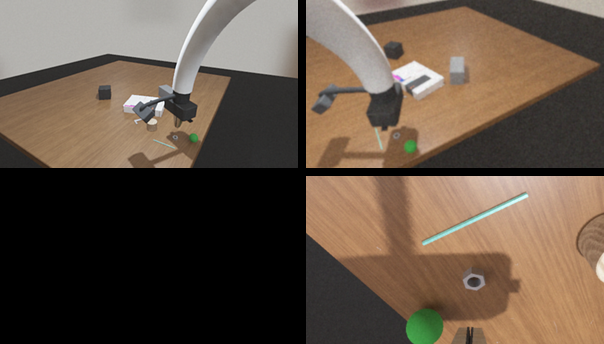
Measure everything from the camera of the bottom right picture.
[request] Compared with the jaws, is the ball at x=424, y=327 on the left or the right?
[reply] Left.
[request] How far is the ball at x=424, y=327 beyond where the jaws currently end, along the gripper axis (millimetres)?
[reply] 24 millimetres.
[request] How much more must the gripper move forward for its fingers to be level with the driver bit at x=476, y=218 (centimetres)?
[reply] 5 centimetres.
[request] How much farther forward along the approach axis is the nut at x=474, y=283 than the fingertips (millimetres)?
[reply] 48 millimetres.
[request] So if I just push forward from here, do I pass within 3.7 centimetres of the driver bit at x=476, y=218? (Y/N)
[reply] N.
